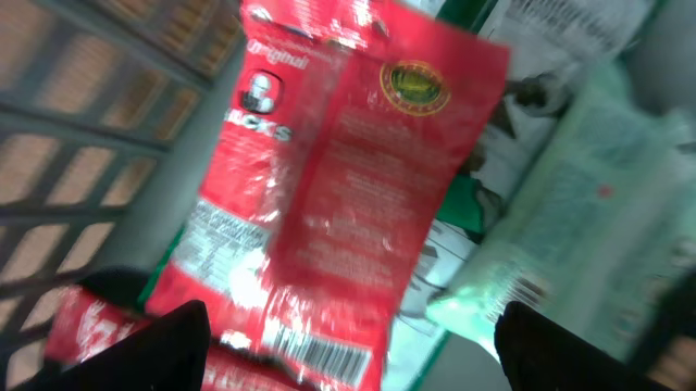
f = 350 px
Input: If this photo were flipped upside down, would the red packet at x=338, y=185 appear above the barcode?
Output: No
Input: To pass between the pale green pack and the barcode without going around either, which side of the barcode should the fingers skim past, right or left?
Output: Right
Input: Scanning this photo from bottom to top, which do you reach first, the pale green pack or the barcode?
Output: The barcode
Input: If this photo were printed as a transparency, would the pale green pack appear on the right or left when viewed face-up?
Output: Right
